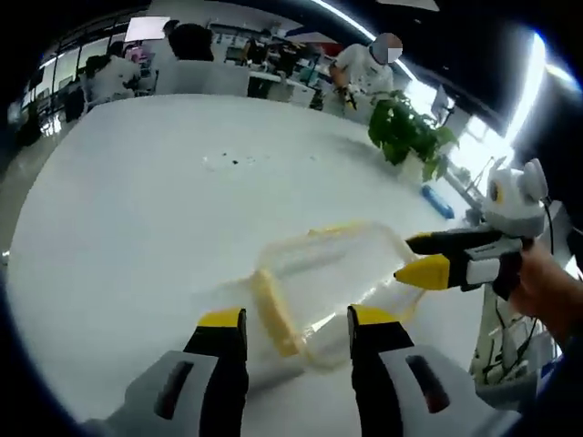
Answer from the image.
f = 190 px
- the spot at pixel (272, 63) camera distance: 321 cm
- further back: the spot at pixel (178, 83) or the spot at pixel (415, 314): the spot at pixel (178, 83)
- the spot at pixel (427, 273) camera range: 13 cm
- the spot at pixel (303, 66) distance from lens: 327 cm
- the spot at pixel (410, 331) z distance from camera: 20 cm
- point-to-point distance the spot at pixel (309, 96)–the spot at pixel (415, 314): 330 cm
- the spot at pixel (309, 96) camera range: 273 cm
